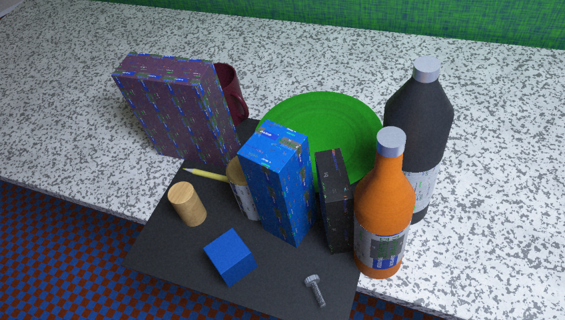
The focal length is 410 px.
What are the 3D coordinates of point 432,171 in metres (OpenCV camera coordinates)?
(0.212, 0.016, 0.578)

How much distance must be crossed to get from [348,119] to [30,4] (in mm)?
1185

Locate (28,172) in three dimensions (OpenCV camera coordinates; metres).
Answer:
(-0.553, 0.027, 0.890)

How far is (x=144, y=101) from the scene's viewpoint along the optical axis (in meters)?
0.723

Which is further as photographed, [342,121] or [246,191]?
[342,121]

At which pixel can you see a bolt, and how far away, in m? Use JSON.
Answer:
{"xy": [313, 283], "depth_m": 0.637}

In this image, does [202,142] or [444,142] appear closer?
[444,142]

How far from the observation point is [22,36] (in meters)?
1.241

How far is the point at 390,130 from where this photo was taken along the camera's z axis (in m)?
0.434

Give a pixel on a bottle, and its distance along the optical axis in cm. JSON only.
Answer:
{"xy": [383, 209], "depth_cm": 48.8}

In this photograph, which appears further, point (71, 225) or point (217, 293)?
point (71, 225)

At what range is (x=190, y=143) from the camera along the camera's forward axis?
788 millimetres

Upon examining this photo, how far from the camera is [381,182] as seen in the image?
18.58 inches

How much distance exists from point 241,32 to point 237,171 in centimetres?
57.5

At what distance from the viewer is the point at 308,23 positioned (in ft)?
3.554

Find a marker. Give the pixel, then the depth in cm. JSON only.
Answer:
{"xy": [208, 175], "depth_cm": 80.2}

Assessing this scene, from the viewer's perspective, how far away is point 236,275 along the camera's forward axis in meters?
0.655

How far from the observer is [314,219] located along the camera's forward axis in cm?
71.1

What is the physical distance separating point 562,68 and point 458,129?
0.287 meters

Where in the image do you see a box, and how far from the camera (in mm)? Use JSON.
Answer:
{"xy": [336, 200], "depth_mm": 547}

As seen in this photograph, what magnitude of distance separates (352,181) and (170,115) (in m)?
0.348
